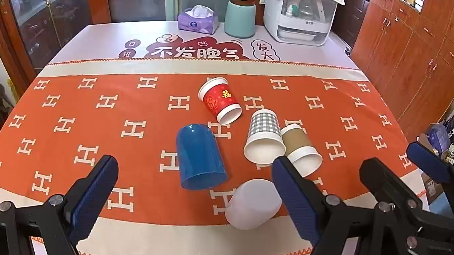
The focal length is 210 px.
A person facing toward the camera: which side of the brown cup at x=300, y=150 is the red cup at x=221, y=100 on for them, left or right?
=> right
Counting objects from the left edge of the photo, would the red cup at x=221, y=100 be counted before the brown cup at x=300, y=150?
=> yes
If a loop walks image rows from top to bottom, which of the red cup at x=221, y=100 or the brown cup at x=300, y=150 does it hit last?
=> the brown cup
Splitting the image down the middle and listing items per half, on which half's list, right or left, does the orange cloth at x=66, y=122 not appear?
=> right
